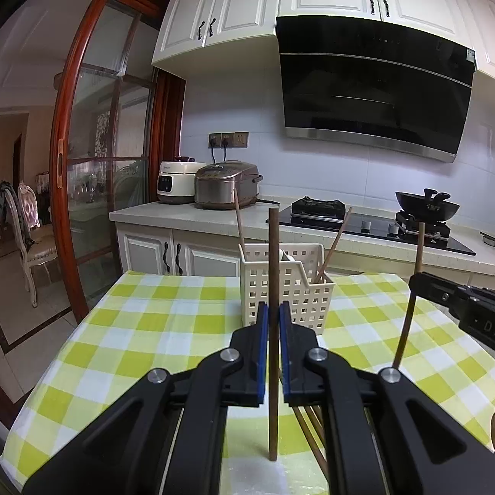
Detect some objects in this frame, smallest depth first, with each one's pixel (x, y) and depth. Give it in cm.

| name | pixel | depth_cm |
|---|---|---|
| white plastic basket | [309, 303] | 36.6 |
| dark cooking pot | [432, 207] | 72.5 |
| black gas stove | [307, 212] | 91.3 |
| silver rice cooker | [215, 184] | 95.0 |
| silver rice cooker | [175, 183] | 106.8 |

